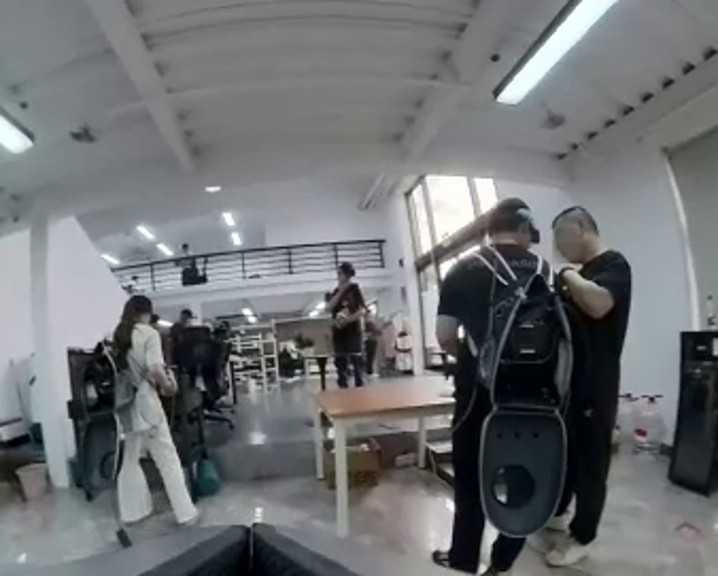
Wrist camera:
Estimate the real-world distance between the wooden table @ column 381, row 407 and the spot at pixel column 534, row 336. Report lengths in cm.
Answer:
About 91.8 centimeters.
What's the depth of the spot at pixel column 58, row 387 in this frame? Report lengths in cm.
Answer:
Maybe 195.7 centimeters.
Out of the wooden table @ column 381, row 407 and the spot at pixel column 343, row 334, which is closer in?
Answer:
I'd say the wooden table @ column 381, row 407.
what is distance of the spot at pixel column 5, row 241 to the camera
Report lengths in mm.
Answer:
That's 2182 millimeters.
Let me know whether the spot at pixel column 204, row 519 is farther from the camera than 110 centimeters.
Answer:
yes
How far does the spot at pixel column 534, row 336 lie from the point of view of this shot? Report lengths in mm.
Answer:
Around 1206 millimeters.
